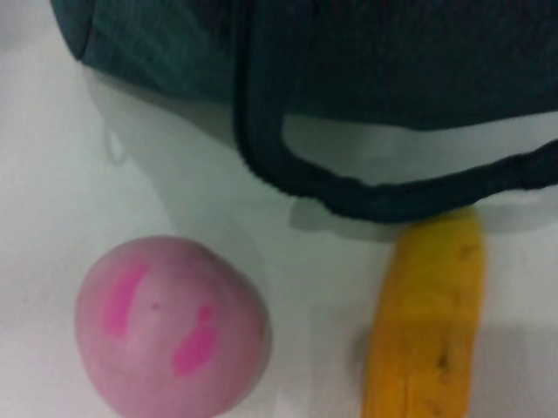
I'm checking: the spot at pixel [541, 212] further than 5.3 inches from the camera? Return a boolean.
true
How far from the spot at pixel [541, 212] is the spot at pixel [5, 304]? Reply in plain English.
The distance separating the spot at pixel [5, 304] and the spot at pixel [541, 212] is roughly 9.9 inches.
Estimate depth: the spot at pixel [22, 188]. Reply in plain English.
Along the camera's viewing axis, the spot at pixel [22, 188] is 9.6 inches out.
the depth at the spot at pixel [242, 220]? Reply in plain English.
The spot at pixel [242, 220] appears at a camera distance of 9.9 inches.
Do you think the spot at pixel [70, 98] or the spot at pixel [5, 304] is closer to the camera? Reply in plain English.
In the depth comparison of the spot at pixel [70, 98] and the spot at pixel [5, 304], the closer one is the spot at pixel [5, 304].
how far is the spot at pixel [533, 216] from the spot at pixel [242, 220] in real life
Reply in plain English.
A string stretched from the spot at pixel [242, 220] to the spot at pixel [533, 216] would measure 5.6 inches.
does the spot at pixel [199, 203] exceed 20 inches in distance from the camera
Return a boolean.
false
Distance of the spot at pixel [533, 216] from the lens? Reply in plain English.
The distance between the lens and the spot at pixel [533, 216] is 10.3 inches.
